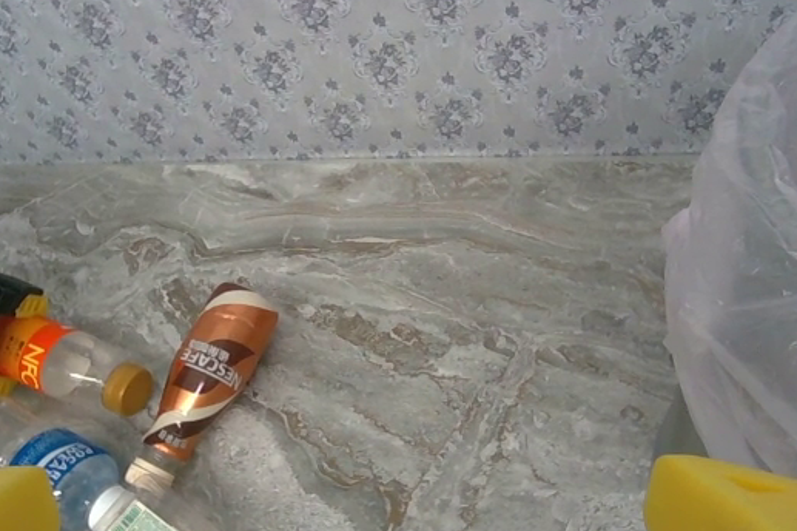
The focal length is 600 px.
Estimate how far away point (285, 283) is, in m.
0.553
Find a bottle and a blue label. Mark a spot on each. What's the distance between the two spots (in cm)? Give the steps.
Bottle: at (56, 360), depth ≈ 46.9 cm
Blue label: at (56, 449), depth ≈ 41.1 cm
Offset across the image ≈ 5.9 cm
Depth offset = 46.9 - 41.1 = 5.8 cm
Total distance = √(offset across the image² + depth offset²) = √(5.9² + 5.8²) = 8.3 cm
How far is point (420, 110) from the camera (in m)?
0.609
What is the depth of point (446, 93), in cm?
58.8
